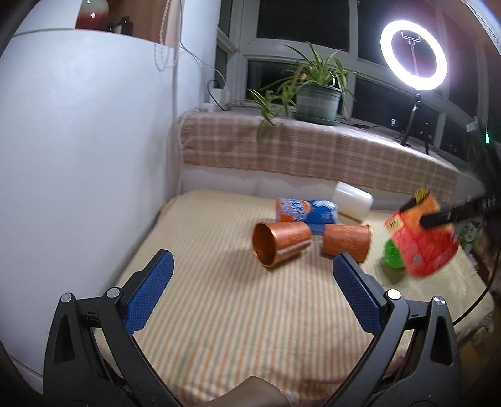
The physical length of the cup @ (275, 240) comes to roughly 9.7 cm.
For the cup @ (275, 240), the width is 6.1 cm.
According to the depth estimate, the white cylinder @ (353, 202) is 40.6 cm from the camera.
